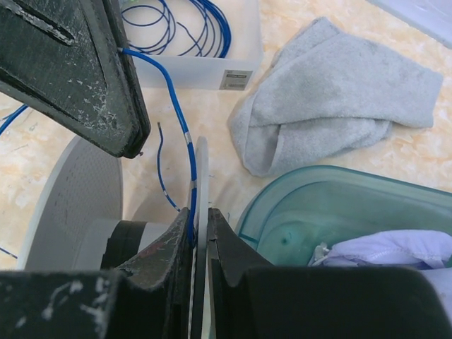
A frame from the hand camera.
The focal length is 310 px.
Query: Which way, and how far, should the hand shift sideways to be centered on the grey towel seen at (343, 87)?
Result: 14.5 centimeters to the right
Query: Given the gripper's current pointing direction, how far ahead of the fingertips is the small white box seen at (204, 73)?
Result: ~20.6 centimeters
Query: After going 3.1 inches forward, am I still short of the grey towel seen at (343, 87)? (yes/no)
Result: Yes
